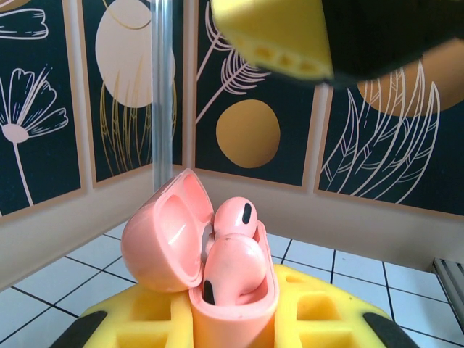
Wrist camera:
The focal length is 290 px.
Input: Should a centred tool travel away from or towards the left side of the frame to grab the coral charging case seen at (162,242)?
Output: towards
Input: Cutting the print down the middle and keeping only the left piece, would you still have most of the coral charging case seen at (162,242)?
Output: yes
